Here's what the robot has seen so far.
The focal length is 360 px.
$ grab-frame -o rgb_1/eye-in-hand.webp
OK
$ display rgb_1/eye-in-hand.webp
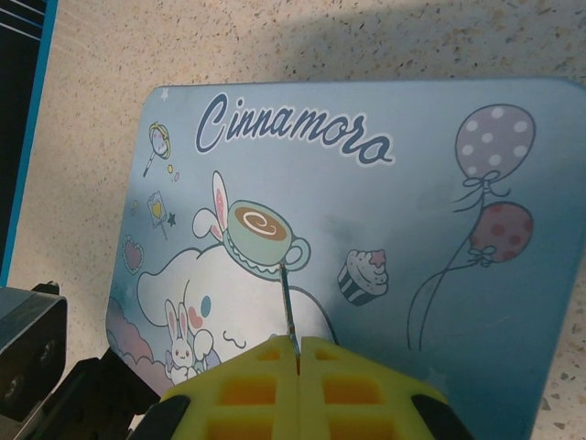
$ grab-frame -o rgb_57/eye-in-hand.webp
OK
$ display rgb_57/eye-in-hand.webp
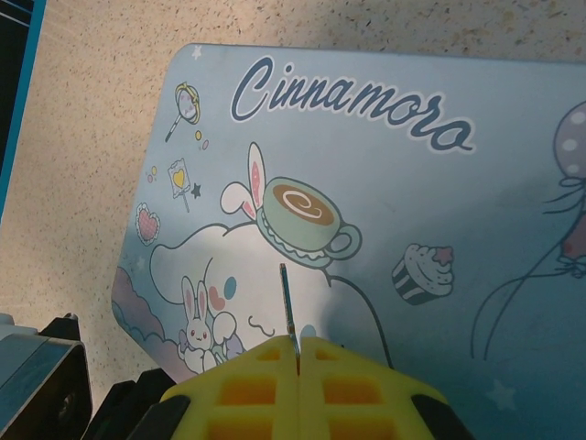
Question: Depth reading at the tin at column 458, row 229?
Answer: About 3.1 inches.

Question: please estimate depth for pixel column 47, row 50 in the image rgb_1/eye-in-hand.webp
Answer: Maybe 20.1 inches.

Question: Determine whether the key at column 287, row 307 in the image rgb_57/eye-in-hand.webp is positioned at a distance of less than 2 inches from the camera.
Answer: no

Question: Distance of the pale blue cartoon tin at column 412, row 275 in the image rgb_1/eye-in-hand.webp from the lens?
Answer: Its depth is about 3.4 inches.

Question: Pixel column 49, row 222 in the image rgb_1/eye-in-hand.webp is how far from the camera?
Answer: Approximately 17.1 inches.

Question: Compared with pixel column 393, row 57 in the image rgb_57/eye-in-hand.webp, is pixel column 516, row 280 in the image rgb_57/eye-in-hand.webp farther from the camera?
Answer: no

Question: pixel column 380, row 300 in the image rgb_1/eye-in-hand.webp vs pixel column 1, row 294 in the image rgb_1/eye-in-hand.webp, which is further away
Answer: Pixel column 1, row 294 in the image rgb_1/eye-in-hand.webp is the farther one.

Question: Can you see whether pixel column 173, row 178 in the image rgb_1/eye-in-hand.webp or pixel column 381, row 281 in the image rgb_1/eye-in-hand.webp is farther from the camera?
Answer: That would be pixel column 173, row 178 in the image rgb_1/eye-in-hand.webp.

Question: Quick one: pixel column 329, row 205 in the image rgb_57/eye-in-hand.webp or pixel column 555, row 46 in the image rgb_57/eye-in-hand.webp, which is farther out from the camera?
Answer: That's pixel column 555, row 46 in the image rgb_57/eye-in-hand.webp.

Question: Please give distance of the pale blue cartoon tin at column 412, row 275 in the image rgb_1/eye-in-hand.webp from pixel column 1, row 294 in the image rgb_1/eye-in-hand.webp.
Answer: Roughly 5.7 inches.

